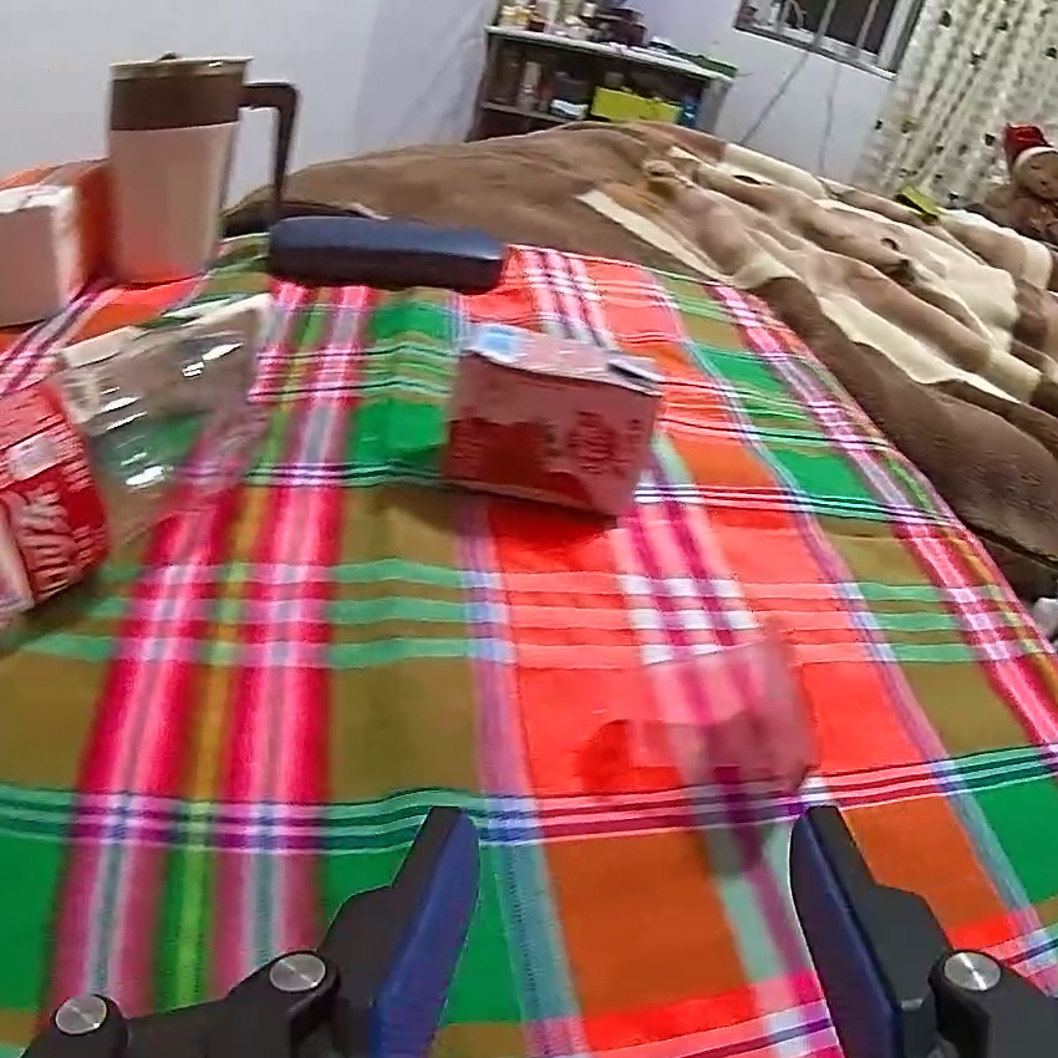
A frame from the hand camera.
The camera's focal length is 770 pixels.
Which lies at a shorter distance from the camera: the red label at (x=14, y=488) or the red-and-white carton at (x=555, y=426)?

the red label

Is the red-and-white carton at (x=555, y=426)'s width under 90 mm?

Yes

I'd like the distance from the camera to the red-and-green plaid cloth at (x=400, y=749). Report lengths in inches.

7.2 in, roughly.

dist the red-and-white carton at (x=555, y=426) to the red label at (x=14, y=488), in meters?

~0.174 m

